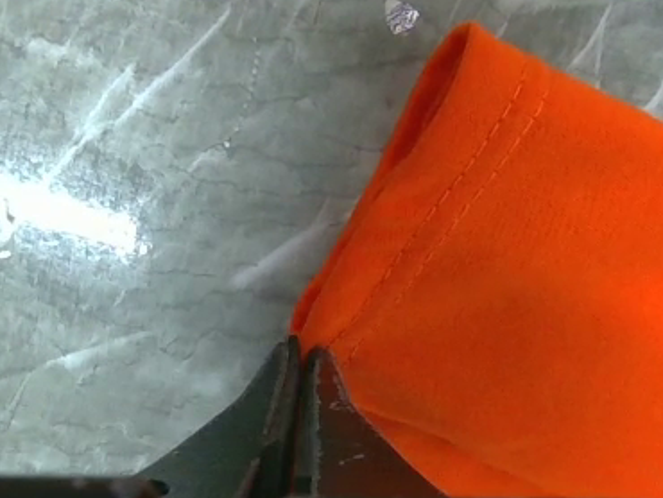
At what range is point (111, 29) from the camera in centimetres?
13.6

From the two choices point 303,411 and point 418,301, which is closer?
point 303,411

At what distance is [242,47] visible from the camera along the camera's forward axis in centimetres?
14.0

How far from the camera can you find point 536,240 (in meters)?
0.15

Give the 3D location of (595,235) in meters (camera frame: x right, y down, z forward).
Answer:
(0.059, -0.003, 0.156)

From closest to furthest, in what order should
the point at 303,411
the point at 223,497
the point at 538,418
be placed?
1. the point at 223,497
2. the point at 303,411
3. the point at 538,418

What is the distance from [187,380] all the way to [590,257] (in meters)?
0.10

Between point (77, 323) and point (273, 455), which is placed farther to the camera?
point (77, 323)

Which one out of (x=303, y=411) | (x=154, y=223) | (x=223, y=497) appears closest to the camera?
(x=223, y=497)

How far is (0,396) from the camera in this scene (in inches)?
6.31

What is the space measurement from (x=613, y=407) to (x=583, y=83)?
81mm

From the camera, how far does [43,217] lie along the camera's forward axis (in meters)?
0.15

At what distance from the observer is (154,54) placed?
0.455 feet

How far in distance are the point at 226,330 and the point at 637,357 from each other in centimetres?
9.9

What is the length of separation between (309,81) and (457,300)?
0.191ft

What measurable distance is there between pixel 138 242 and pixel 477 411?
0.289 feet

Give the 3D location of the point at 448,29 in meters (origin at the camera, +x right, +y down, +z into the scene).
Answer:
(0.024, -0.044, 0.143)

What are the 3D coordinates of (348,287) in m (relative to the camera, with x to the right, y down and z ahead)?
(0.004, 0.008, 0.153)

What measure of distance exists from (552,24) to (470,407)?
8.8 centimetres

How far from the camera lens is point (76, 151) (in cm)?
14.3

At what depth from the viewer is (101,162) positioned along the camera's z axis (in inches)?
5.69

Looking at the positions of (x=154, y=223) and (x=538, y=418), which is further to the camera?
(x=538, y=418)

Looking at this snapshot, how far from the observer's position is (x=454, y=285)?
157 mm
